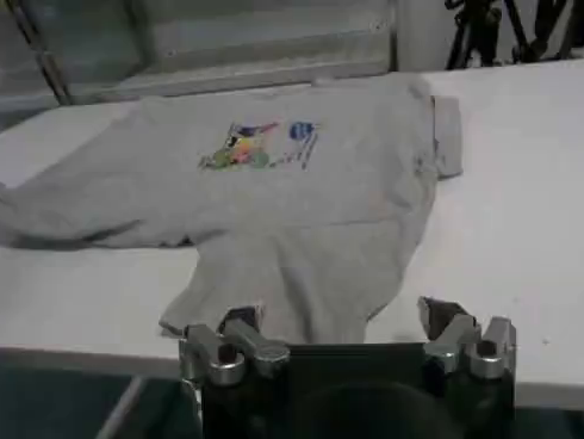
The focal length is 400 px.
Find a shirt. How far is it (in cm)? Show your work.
Location: (308, 179)
Opposite edges: (12, 245), (431, 203)
Size in pixels = sqrt((431 - 12)^2 + (245 - 203)^2) = 421 px
Physical size: about 42.8 cm
Distance from the camera = focal length * physical size / size in pixels = 400 * 42.8 / 421 = 40.7 cm
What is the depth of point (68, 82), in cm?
114.9
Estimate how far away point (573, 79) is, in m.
0.57
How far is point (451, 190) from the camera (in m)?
0.38
